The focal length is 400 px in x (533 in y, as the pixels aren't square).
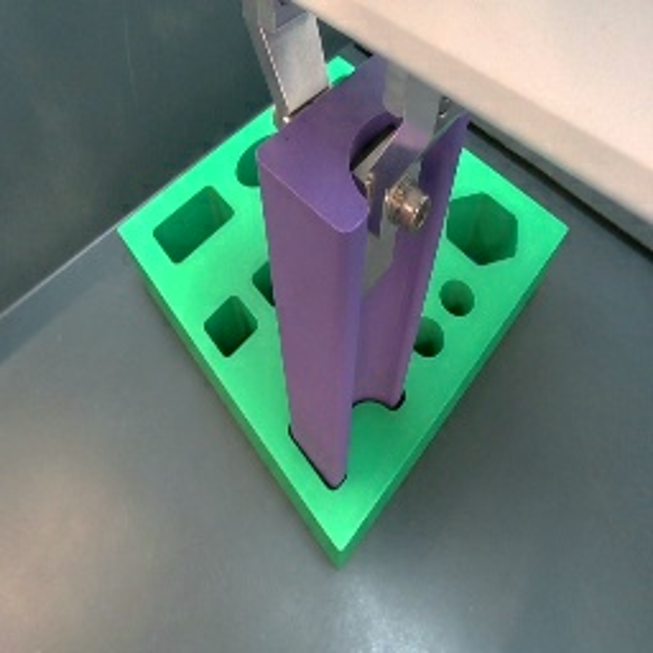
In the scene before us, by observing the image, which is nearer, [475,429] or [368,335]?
[368,335]

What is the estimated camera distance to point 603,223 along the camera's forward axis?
33.8cm

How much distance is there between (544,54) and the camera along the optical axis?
0.201 feet

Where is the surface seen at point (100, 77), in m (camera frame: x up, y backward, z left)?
(0.146, -0.308, 0.171)

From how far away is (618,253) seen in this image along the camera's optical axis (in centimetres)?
32.5

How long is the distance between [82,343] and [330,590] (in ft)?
0.752

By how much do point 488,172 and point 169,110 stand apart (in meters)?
0.273

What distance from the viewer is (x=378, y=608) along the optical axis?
0.747 feet

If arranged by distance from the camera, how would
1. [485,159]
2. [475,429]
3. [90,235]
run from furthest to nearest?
[485,159]
[90,235]
[475,429]

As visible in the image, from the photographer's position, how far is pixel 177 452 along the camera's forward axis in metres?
0.268

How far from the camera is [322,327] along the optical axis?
0.443 ft

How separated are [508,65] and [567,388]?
0.875ft

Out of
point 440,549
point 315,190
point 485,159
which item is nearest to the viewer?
point 315,190

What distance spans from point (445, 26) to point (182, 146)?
13.85 inches

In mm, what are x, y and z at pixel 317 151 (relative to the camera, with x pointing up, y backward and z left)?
(38, -114, 0)

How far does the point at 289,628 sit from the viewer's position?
0.225 meters

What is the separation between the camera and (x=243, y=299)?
0.843 feet

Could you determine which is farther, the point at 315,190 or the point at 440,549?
the point at 440,549

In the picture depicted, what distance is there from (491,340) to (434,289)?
0.042 meters

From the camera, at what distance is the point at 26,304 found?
0.322m

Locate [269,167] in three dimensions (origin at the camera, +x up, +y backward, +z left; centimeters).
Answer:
(3.4, -11.3, 1.4)

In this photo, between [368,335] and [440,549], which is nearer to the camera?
[368,335]

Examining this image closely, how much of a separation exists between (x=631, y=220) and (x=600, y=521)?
0.629 ft
